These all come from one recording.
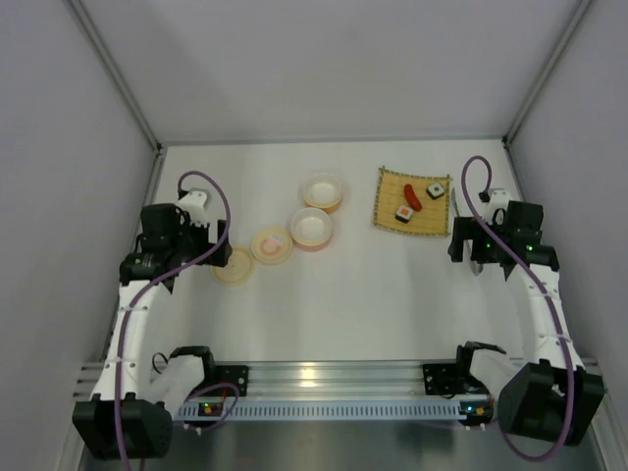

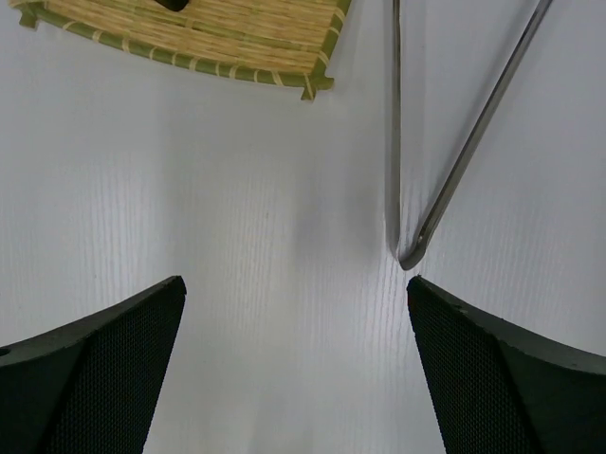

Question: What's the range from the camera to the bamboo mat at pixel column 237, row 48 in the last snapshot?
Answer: 25.3 centimeters

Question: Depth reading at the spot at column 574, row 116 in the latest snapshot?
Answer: 24.5 centimeters

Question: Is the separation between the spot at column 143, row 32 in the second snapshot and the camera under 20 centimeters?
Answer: nope

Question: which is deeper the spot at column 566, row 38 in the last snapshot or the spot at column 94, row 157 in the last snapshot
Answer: the spot at column 94, row 157 in the last snapshot

